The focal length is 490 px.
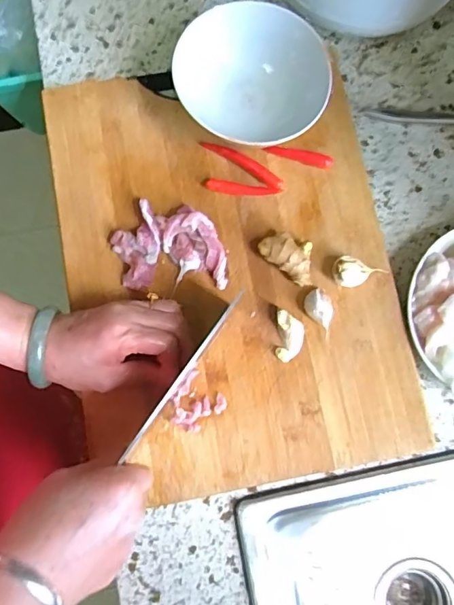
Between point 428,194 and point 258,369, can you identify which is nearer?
point 258,369

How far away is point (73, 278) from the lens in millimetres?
438

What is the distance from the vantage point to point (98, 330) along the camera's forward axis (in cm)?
36.8

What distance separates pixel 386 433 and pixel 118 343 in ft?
0.783

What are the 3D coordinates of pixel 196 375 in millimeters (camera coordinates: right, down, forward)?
(-27, 63, 421)

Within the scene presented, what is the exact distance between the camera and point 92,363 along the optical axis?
0.371m

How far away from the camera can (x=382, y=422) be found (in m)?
0.418

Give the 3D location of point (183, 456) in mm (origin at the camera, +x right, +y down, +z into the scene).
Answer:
(-37, 130, 410)

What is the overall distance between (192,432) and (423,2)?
1.441ft

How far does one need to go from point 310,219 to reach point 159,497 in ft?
0.914

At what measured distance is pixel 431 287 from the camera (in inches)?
16.95

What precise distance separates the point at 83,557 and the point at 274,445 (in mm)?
181

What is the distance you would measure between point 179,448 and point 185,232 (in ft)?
0.613

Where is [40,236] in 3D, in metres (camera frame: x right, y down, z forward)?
(-0.496, -0.176, 1.291)

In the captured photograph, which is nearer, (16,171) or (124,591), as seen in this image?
(124,591)

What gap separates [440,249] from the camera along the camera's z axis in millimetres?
450

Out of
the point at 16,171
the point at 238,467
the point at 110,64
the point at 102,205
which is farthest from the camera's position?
the point at 16,171

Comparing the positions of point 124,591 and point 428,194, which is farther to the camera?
point 428,194

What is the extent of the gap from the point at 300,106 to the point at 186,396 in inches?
10.96

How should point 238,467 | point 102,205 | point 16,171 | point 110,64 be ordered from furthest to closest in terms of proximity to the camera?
point 16,171 > point 110,64 > point 102,205 > point 238,467

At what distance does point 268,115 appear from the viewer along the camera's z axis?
45.2 cm

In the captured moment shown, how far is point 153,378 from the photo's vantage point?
40.8cm

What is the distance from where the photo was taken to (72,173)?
1.509ft
